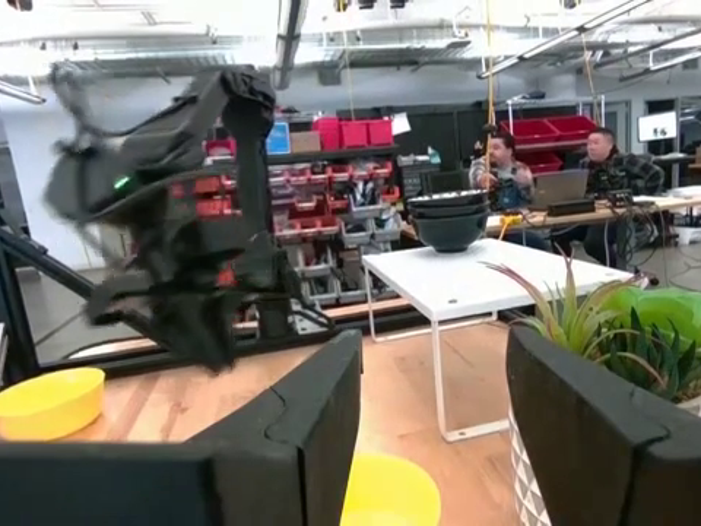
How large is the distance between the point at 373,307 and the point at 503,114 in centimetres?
451.5

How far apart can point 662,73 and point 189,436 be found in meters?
5.850

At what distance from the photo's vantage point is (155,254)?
1.444 feet

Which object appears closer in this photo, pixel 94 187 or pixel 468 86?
pixel 94 187

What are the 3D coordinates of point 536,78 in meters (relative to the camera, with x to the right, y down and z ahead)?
(1.932, -1.914, 4.749)

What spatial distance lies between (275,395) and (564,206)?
2.913 meters

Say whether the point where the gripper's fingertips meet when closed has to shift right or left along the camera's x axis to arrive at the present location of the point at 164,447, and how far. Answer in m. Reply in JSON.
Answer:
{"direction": "left", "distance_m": 0.033}

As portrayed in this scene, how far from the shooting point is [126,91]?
4775mm

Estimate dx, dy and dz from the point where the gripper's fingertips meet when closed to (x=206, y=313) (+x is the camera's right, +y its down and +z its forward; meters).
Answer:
(-0.153, 0.028, 0.347)

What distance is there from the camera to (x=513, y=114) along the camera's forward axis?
15.462ft

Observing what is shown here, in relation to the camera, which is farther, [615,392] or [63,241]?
[63,241]

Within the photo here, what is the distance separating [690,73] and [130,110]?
575.5 cm

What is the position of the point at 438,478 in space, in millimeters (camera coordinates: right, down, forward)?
(77, 186, 400)

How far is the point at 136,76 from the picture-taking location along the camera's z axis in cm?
478.0

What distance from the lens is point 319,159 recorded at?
2346mm

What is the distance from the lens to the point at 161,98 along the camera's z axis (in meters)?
4.827

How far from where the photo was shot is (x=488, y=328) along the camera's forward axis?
74.9 centimetres

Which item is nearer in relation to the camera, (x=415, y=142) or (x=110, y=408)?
(x=110, y=408)

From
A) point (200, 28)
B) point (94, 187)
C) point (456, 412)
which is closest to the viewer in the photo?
point (94, 187)

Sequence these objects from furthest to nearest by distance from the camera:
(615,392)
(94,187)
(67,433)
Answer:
(67,433) > (94,187) > (615,392)

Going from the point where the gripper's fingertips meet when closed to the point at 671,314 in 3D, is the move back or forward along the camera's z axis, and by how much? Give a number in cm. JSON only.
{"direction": "forward", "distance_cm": 15.2}

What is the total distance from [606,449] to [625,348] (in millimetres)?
227

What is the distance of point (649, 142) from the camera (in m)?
4.488

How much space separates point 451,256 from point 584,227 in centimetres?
265.8

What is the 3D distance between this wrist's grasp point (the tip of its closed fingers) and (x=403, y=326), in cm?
68.6

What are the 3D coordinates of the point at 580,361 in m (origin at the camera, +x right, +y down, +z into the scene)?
(0.042, 0.018, 0.083)

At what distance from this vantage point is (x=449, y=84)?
4.676 meters
